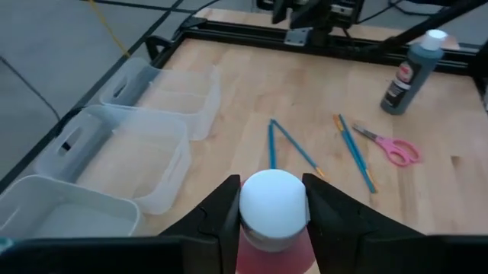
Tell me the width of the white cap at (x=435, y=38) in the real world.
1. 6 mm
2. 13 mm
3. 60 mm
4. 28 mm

4

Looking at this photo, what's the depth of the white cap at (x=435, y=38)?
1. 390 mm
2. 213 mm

1

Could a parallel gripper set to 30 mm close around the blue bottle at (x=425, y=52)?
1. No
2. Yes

1

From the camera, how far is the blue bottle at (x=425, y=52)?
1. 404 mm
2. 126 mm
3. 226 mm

1

